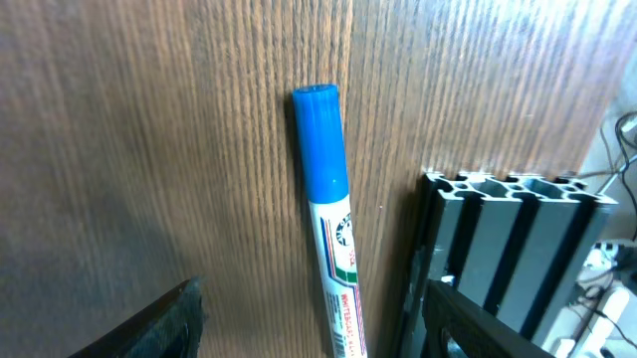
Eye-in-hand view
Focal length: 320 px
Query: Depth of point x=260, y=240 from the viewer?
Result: 13.5 cm
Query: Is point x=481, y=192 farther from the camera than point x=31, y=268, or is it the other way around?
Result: point x=31, y=268
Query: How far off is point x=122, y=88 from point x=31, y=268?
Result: 9.8 cm
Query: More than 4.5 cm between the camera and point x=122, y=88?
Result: yes
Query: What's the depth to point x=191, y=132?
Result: 11.5 cm
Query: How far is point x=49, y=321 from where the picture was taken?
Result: 15.4 cm
